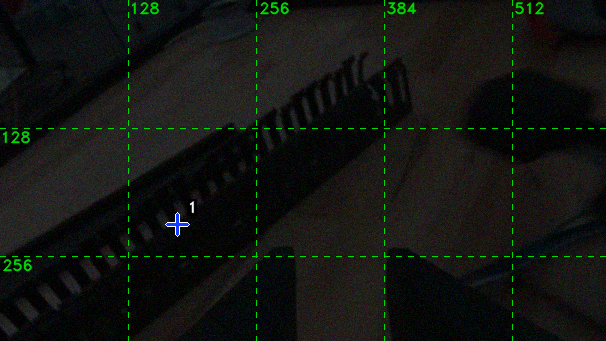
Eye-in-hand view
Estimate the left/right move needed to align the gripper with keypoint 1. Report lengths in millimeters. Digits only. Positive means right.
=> -82
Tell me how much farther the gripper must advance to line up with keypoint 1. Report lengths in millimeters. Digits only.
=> 193
